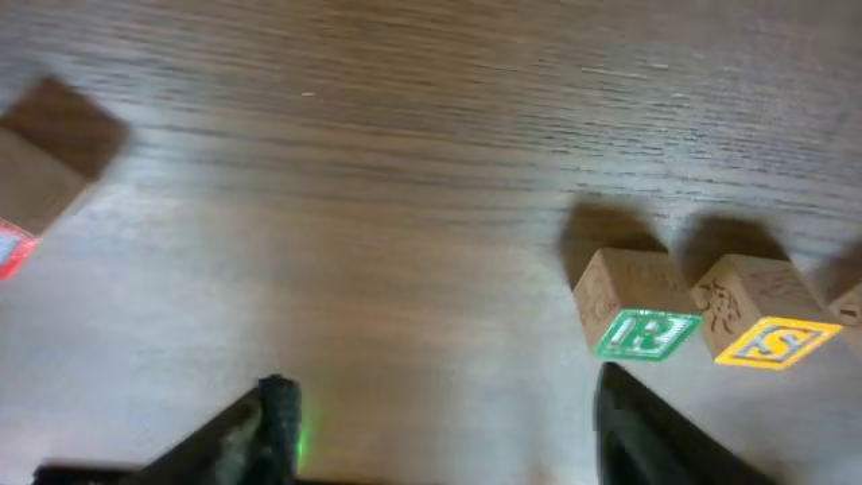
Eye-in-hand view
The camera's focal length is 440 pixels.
tool tip to the red-faced cube at (39, 170), distance please
Give it in mm. Number only.
142
